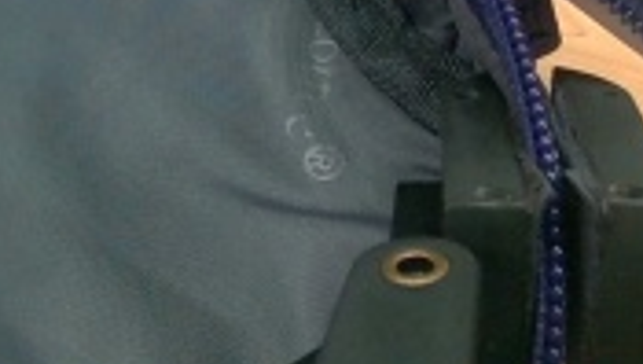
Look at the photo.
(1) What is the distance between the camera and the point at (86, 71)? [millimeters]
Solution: 157 millimeters, roughly.
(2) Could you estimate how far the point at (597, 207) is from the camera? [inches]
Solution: The point at (597, 207) sits about 2.9 inches away.
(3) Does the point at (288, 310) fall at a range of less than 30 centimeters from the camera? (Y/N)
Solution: Y
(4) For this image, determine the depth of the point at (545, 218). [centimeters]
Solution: It's roughly 8.0 centimeters from the lens.
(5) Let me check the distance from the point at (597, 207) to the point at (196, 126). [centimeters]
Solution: Roughly 8.0 centimeters.
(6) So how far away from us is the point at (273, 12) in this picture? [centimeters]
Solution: The depth is 14.7 centimeters.
